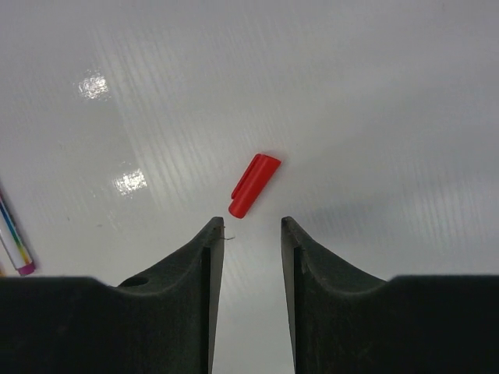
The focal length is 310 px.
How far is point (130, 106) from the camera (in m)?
0.182
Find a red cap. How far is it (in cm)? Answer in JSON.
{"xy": [263, 165], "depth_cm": 17.0}
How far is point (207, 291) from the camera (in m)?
0.089
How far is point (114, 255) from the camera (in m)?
0.210
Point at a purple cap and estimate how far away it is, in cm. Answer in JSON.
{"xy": [28, 269], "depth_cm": 21.8}
